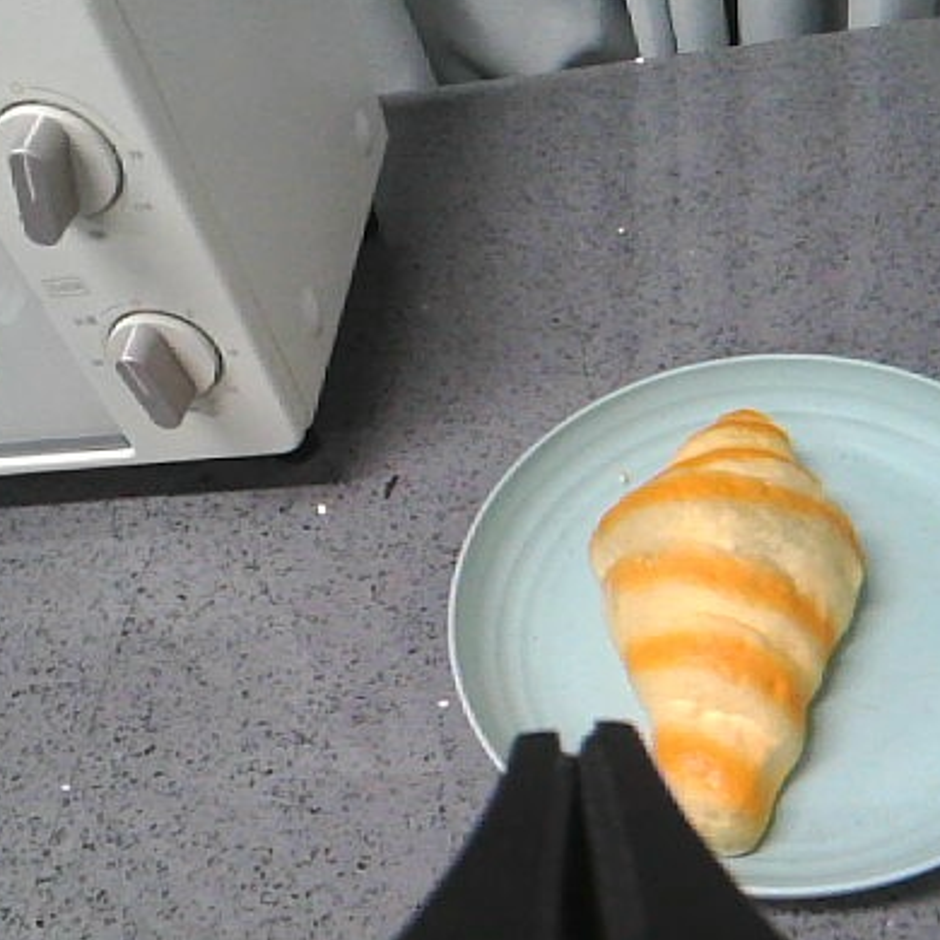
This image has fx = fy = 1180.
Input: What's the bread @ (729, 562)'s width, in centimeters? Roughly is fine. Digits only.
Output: 7
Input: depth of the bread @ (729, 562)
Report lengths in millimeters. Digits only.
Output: 337
